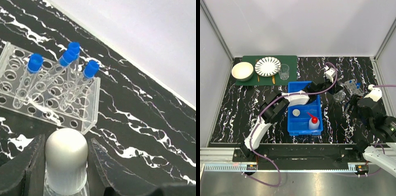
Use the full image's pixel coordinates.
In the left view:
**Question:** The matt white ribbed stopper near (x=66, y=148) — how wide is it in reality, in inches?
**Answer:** around 0.7 inches

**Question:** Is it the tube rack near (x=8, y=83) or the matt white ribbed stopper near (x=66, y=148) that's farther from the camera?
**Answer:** the tube rack

